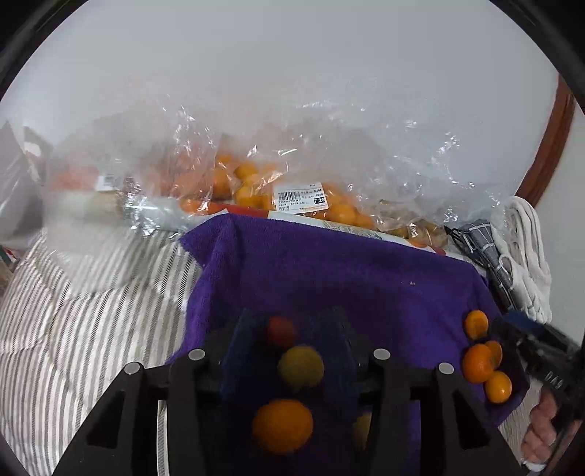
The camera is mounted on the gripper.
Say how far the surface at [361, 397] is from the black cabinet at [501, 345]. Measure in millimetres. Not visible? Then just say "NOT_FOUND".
NOT_FOUND
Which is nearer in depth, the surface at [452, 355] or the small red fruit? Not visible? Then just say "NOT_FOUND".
The small red fruit.
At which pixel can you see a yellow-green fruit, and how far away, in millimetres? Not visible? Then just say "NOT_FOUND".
[301, 367], 115mm
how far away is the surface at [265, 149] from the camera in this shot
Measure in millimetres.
About 225mm.
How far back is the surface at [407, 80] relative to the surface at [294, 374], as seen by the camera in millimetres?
About 102mm.
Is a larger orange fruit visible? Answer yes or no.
Yes.
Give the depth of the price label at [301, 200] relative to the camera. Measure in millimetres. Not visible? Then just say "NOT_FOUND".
About 242mm.
